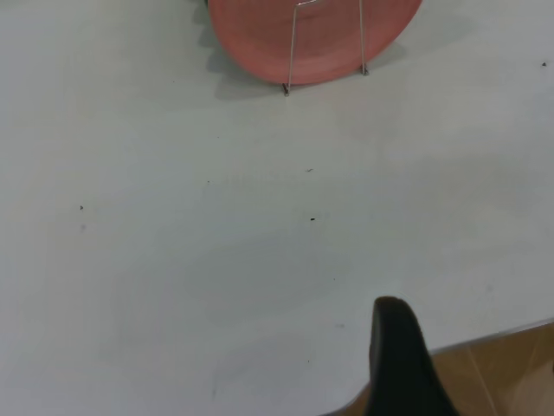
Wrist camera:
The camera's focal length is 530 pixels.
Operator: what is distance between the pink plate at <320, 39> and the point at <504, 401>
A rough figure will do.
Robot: 905 millimetres
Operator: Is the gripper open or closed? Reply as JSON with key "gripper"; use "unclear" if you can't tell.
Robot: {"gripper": "unclear"}
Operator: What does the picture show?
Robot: It shows a pale, speckled surface with a reddish-pink plate-like object and metal wires at the top, and a dark gripper-like part at the bottom.
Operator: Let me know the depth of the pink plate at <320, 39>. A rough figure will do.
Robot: Looks like 520 millimetres.
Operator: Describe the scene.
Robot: A pale, marked surface fills most of the view. At the top, a reddish-pink round object, partly cut off, has thin metal wires across it. A dark finger-like shape rises from the bottom edge, with a brown area at the lower right.
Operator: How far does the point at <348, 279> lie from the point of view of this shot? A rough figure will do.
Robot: I'd estimate 446 millimetres.
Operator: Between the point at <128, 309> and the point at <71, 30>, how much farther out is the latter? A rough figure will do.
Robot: Around 148 millimetres, I think.
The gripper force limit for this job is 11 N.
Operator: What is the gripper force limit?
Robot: The gripper force limit is 11 N.
